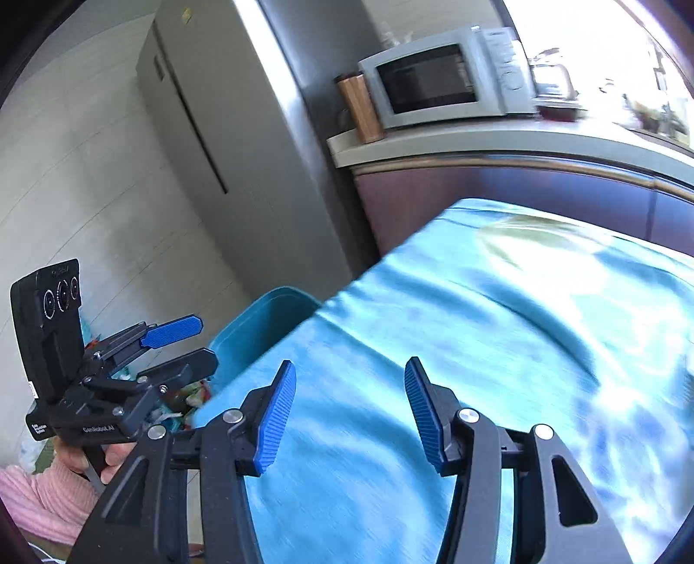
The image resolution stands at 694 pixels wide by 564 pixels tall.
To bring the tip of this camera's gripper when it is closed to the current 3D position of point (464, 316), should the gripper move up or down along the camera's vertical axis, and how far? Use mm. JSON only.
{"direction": "up", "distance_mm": 24}

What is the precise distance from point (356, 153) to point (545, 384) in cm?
63.3

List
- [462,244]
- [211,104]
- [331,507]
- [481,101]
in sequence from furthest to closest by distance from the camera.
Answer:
[211,104], [481,101], [462,244], [331,507]

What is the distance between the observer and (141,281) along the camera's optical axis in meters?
1.054

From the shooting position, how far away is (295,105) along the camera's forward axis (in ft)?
1.706

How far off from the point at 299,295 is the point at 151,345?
0.255 metres

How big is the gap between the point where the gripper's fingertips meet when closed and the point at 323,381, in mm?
80

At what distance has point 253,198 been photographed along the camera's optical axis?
82.0 cm

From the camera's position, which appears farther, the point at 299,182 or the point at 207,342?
the point at 207,342

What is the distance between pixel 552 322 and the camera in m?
0.158

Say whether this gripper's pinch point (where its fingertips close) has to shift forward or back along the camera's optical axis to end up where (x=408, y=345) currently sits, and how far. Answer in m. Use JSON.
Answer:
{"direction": "forward", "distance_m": 0.071}

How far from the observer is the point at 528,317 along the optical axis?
17.4cm

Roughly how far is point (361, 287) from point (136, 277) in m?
1.331

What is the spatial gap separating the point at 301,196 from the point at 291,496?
2.283 ft

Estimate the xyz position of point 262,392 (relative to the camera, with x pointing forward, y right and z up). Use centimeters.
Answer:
(9.4, -3.3, -3.5)

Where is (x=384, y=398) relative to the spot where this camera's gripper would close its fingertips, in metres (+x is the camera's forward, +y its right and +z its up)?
(0.043, 0.023, -0.030)

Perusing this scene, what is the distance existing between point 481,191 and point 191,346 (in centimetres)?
153.5

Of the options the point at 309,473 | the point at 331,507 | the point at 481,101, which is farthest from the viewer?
the point at 481,101

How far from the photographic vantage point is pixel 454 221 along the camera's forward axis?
31.3 centimetres

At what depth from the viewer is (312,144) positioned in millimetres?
589

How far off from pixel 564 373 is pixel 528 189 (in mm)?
434

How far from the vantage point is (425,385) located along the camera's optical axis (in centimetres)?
9.4

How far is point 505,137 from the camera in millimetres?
363

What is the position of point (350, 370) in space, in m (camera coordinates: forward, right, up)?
(0.201, 0.001, -0.053)

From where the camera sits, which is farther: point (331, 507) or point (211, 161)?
point (211, 161)

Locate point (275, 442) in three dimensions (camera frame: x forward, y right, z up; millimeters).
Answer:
(80, -25, -49)

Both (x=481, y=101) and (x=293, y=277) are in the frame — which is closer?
(x=481, y=101)
